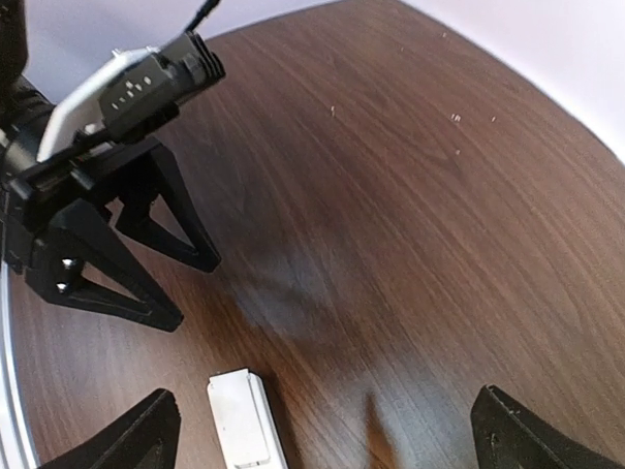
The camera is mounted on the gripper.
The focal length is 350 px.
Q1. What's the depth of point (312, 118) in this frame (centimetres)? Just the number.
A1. 36.7

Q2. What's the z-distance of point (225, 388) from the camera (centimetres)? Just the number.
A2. 20.9

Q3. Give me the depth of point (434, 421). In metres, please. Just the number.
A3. 0.209

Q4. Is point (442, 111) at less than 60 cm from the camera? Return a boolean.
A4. True

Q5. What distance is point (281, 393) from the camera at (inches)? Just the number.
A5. 8.9

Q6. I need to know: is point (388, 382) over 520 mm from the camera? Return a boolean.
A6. False

